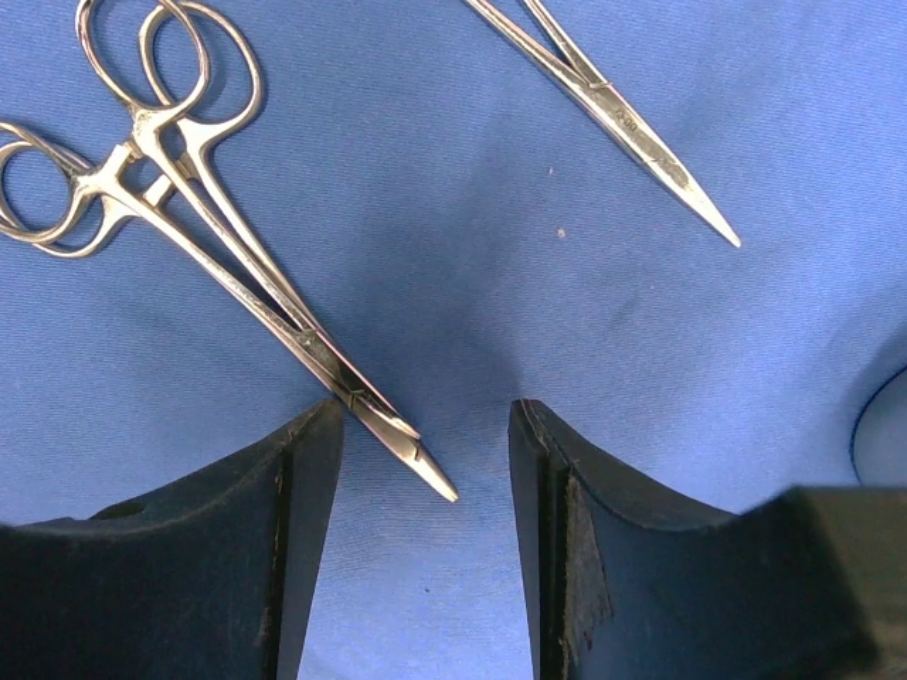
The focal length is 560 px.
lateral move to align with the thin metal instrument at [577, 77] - 0.038m right
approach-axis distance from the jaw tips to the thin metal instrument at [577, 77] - 0.050m
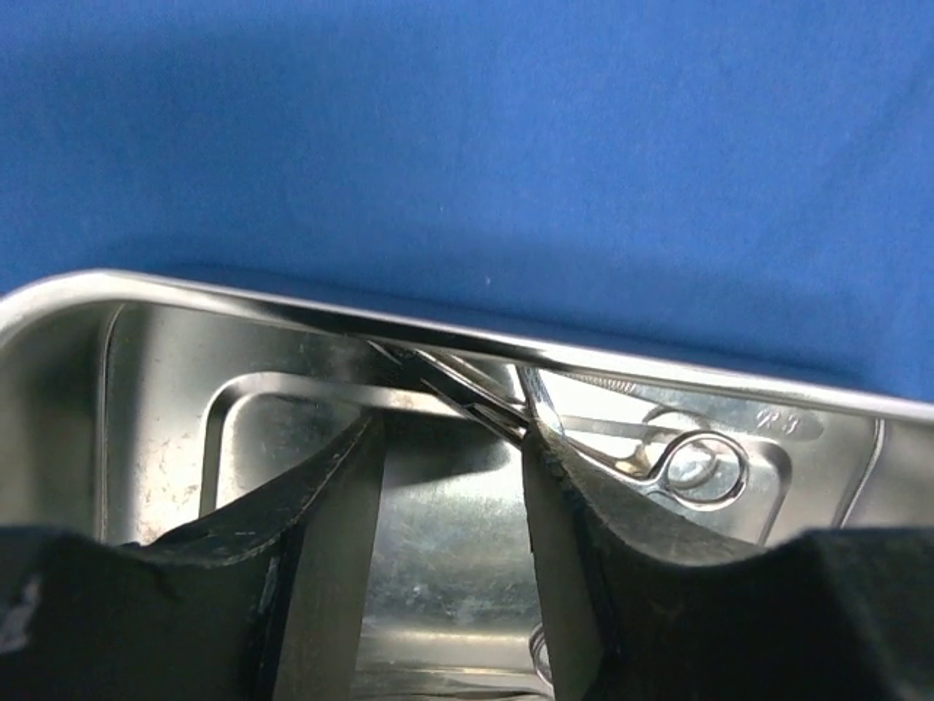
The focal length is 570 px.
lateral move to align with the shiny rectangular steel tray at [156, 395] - 0.074m left
